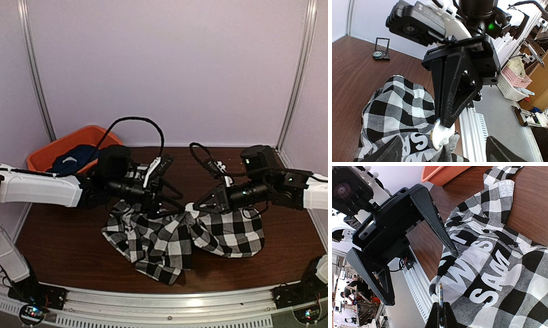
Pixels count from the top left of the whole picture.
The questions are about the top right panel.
Give me the depth of point (445, 85). Report lengths in cm. Digits only. 11.9
What's the distance from my viewpoint to the brooch at (440, 135) (cm)? Digits only. 11.3
Estimate depth: point (362, 137). Report lengths in cm. Digits only. 19.1
Compute the depth of point (485, 57) in camera coordinates. Report lengths in cm. Digits only. 12.1
Measure the straight-line distance from the brooch at (440, 135) to point (411, 96). Report lengths in cm. Digits only. 25.0
What's the depth of point (404, 34) in this frame (cm)? Digits only. 10.0
From the camera, how far is point (411, 96) (cm)? Digits only. 34.3
